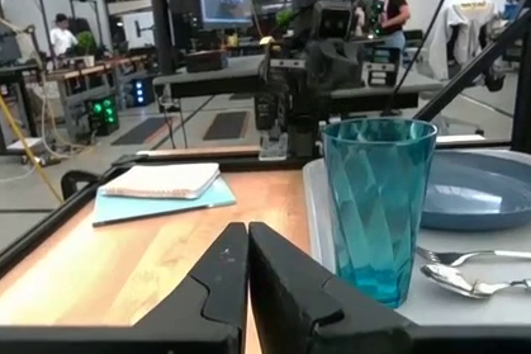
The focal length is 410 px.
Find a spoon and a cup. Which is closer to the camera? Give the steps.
Spoon: at (441, 273), depth ~ 37.8 cm
Cup: at (379, 147), depth ~ 31.3 cm
Comparison: 31.3 < 37.8
Closer: cup
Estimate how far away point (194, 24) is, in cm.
123.4
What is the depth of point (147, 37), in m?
5.544
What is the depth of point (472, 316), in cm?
34.0
